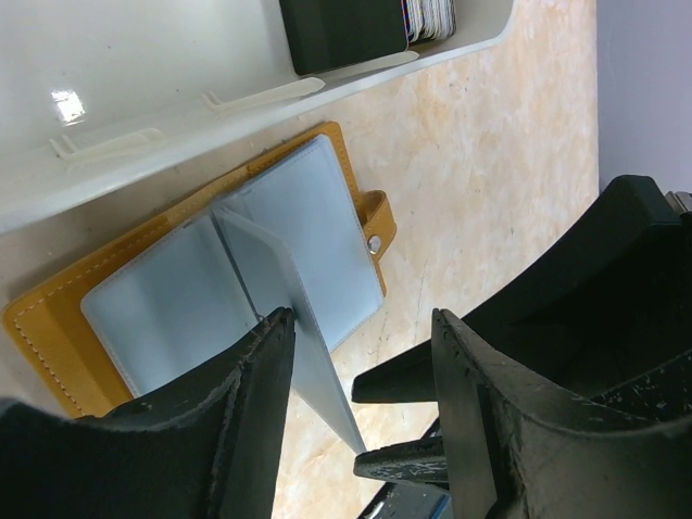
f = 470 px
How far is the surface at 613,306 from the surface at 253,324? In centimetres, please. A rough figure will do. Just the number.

13

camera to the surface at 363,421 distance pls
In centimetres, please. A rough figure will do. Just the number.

28

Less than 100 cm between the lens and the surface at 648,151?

yes

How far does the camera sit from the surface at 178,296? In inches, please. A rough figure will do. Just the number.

7

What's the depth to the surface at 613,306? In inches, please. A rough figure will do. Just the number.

6

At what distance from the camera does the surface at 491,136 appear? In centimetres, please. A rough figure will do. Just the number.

36

